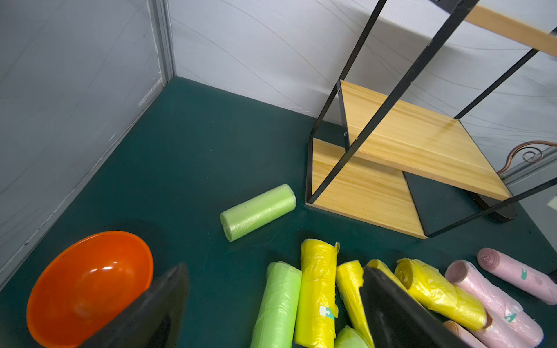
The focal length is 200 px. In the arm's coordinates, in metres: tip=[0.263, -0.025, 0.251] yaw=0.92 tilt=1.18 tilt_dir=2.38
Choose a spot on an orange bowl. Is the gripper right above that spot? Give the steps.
Orange bowl: at (90, 280)
Going straight down, the gripper lands at: (234, 320)
Offset right in the image ≈ -0.186 m
Offset up in the image ≈ 0.034 m
Image right, in the arm's axes = (cos(yaw), sin(yaw)) = (cos(0.92), sin(0.92)) = (0.606, 0.796)
Image up, in the arm's axes = (-sin(yaw), cos(yaw)) = (-0.796, 0.606)
Move = offset right × image right + offset up × image up = -0.186 × (0.606, 0.796) + 0.034 × (-0.796, 0.606) = (-0.140, -0.127) m
Goal = tip + move = (0.263, -0.025) + (-0.140, -0.127) = (0.123, -0.152) m
Length of the move = √((-0.140)² + (-0.127)²) = 0.189 m
Lined up (within 0.02 m)? 0.189 ≥ 0.02, so no
